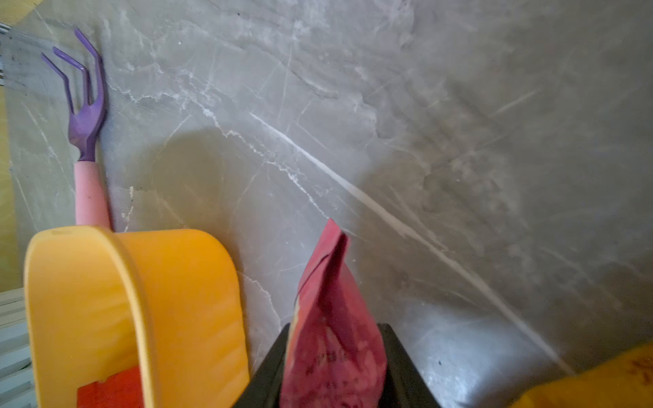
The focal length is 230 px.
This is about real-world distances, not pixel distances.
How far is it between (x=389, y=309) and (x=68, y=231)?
0.18m

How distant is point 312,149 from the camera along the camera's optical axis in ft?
0.44

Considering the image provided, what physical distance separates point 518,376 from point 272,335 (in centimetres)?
13.0

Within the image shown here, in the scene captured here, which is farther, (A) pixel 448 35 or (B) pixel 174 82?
(B) pixel 174 82

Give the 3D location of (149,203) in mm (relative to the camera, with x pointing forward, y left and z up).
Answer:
(208, 167, 1)

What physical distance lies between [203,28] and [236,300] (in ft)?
0.60

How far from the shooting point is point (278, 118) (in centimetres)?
14.3

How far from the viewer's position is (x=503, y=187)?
96mm

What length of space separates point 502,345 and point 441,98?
105mm

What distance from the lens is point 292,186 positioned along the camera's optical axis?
140 millimetres

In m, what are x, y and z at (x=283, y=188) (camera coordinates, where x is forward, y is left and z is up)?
(0.143, 0.031, 0.010)

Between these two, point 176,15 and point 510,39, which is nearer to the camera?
point 510,39

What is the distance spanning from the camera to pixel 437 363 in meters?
0.11

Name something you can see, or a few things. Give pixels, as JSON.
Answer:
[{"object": "magenta tea bag", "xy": [332, 318]}]

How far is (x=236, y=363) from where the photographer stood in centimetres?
14.7

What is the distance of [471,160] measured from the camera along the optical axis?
0.330 ft

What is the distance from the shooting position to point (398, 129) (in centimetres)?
11.3

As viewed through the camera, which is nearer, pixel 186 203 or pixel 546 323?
pixel 546 323
